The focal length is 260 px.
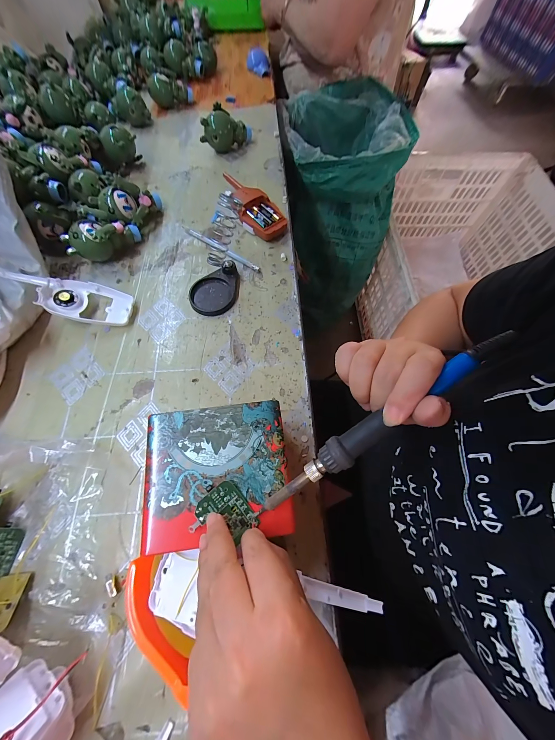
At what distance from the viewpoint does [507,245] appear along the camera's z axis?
1081 mm

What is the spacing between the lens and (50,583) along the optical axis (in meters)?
0.257

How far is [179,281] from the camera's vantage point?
1.357 feet

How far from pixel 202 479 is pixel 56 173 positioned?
1.767ft

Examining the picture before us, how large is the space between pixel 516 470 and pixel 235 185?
55.1cm

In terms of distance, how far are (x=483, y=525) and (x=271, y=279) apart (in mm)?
374

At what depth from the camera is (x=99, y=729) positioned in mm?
218

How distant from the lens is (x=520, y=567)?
166 millimetres

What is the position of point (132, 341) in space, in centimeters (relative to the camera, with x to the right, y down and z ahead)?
(-20.3, -3.9, 36.7)

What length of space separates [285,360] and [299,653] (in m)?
0.279

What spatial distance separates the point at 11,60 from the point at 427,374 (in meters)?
0.985

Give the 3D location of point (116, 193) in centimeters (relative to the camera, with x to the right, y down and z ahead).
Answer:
(-25.3, -27.7, 41.3)

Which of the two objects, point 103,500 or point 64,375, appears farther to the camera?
point 64,375

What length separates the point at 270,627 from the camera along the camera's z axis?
0.392 feet

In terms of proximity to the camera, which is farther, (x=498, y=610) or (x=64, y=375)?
(x=64, y=375)

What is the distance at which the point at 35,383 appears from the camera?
0.339m

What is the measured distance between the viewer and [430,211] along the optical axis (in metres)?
1.168

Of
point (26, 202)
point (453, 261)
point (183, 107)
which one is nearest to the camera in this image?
point (26, 202)

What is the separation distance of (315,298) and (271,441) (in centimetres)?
74.7

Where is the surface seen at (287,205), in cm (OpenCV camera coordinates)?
(1.8, -29.6, 47.3)

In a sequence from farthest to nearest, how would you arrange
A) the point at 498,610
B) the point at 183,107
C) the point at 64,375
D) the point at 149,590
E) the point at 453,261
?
the point at 453,261 > the point at 183,107 > the point at 64,375 > the point at 149,590 > the point at 498,610

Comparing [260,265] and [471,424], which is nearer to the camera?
[471,424]

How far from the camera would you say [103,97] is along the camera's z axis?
2.046ft
